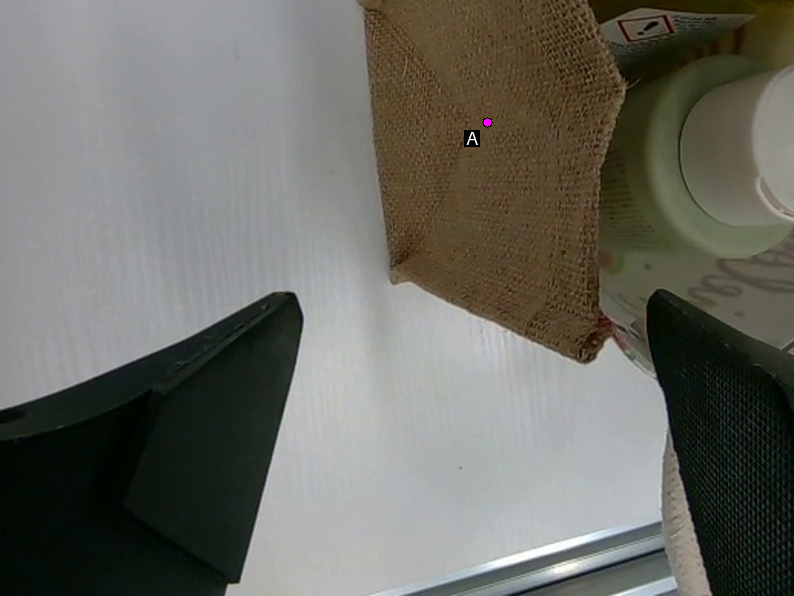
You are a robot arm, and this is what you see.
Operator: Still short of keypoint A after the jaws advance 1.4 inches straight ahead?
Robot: yes
